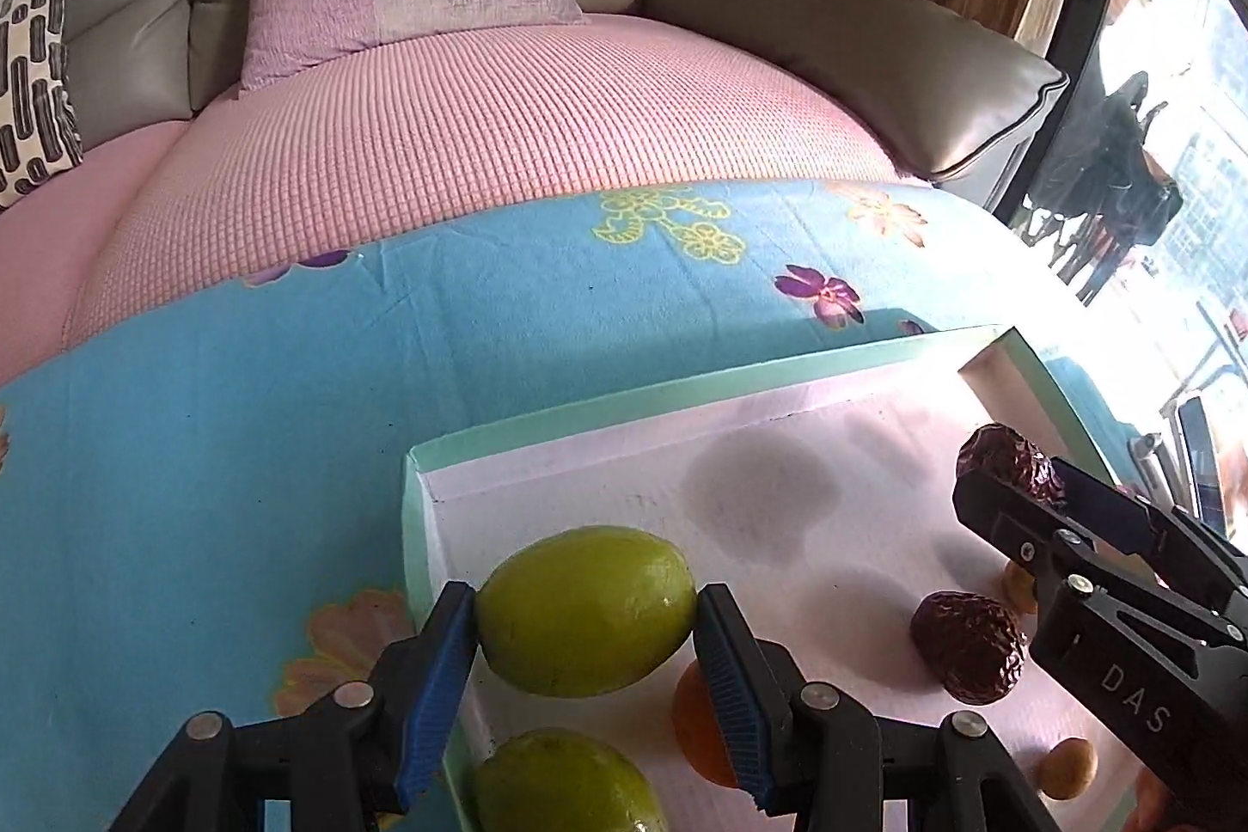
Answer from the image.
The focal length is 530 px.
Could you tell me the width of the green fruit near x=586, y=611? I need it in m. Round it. About 0.05 meters.
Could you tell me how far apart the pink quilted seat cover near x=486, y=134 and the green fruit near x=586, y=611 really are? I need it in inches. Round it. About 13 inches.
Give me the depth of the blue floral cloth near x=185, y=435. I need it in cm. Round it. About 17 centimeters.
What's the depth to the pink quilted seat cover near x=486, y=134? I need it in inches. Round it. About 12 inches.
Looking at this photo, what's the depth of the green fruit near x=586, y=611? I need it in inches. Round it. About 4 inches.
